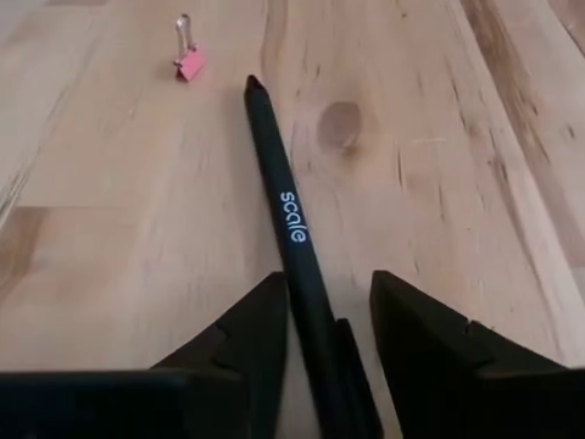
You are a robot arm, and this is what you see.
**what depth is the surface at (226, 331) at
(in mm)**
~69 millimeters

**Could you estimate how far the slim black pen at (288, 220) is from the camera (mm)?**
~118 millimeters

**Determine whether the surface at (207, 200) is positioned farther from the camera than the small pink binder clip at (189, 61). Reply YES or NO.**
NO

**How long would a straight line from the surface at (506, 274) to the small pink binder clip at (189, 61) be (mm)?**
~148 millimeters

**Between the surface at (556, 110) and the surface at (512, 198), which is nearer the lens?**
the surface at (512, 198)

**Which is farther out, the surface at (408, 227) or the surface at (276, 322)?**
the surface at (408, 227)

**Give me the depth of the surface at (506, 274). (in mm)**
~115 millimeters

